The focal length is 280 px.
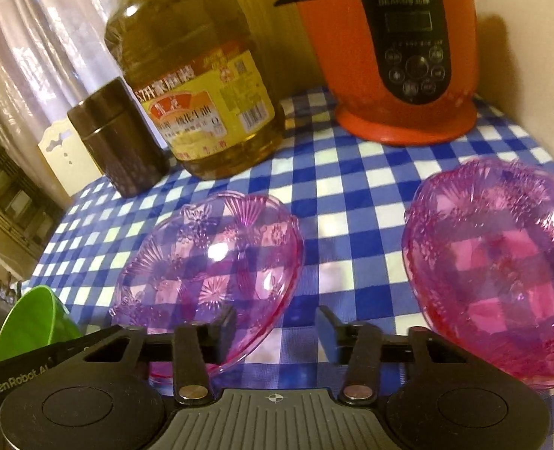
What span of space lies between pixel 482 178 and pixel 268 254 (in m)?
0.204

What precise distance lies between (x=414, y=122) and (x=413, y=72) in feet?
0.215

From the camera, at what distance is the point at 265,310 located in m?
0.209

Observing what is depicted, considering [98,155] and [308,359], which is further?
[98,155]

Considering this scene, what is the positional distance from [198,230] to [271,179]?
0.104 meters

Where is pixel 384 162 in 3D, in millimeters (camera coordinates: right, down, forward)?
(118, -70, 290)

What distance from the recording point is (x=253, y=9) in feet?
1.165

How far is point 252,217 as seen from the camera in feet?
0.936

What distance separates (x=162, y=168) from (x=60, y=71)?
1.359m

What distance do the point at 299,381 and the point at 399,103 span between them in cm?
27.2

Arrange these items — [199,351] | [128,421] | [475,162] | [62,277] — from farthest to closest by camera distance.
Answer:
[62,277] > [475,162] > [199,351] > [128,421]

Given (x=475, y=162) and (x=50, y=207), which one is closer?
(x=475, y=162)

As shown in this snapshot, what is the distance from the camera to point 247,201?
0.965ft

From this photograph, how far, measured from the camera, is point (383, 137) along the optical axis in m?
0.303

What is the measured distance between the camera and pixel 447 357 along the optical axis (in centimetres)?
6.9

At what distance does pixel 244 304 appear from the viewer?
0.738 feet

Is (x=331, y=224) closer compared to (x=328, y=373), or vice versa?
(x=328, y=373)

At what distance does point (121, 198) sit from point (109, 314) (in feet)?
0.837

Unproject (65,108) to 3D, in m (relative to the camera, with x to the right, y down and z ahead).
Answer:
(-1.217, -0.705, 1.185)

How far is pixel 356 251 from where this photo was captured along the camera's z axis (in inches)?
8.92

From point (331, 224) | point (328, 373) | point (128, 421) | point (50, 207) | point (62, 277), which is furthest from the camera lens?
point (50, 207)

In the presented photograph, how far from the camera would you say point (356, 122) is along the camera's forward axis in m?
0.330

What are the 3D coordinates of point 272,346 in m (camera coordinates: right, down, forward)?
(-0.003, 0.088, 0.192)
